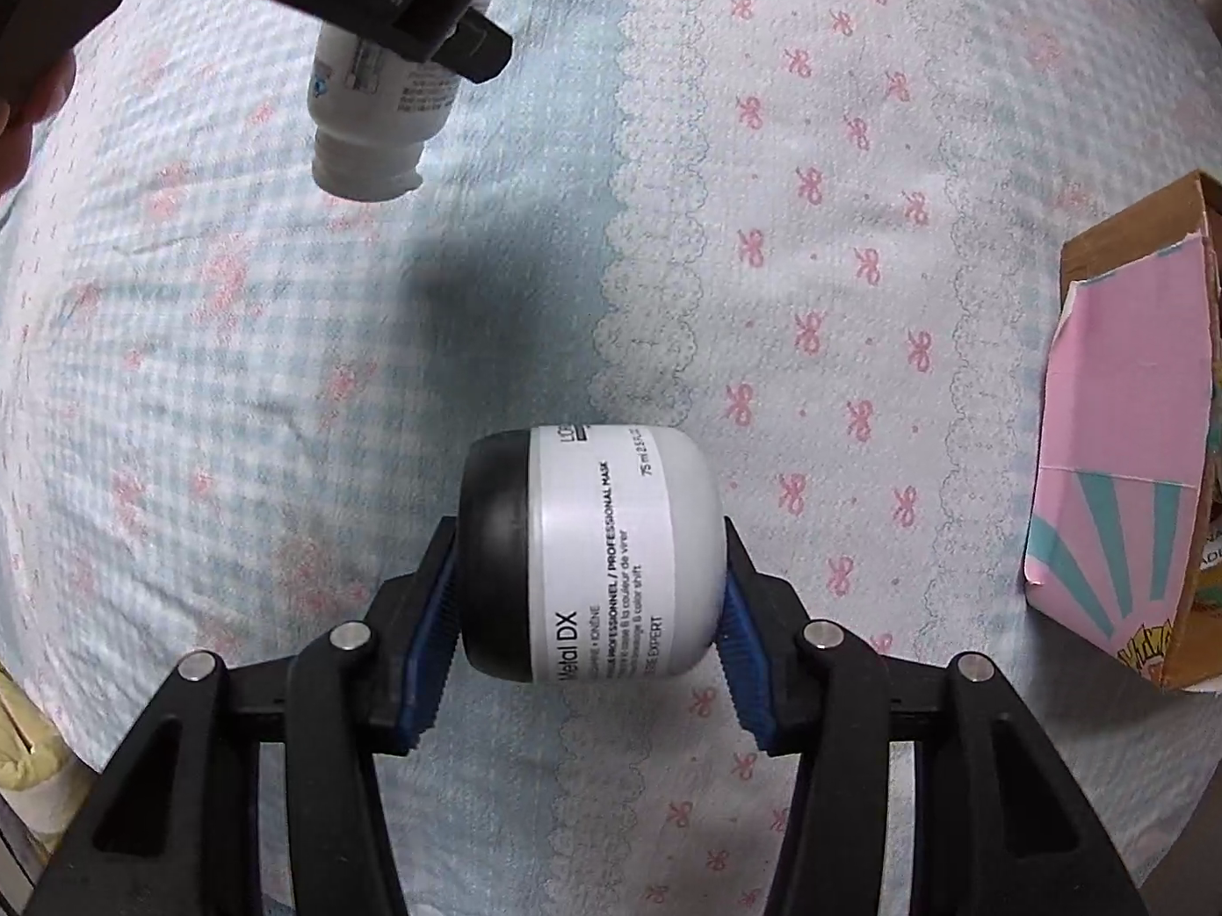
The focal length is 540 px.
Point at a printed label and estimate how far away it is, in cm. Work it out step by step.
Location: (607, 530)
Opposite edges: (539, 553), (674, 553)
Size in the image = 674 - 539 = 135 px
Physical size ≈ 2.3 cm
Distance from the camera = focal length · physical size / size in the image = 540 · 2.3 / 135 = 9.2 cm
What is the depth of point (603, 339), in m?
0.20
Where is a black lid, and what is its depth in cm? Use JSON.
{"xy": [490, 542], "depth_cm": 9.0}
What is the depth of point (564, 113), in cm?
20.9
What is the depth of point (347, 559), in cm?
21.6
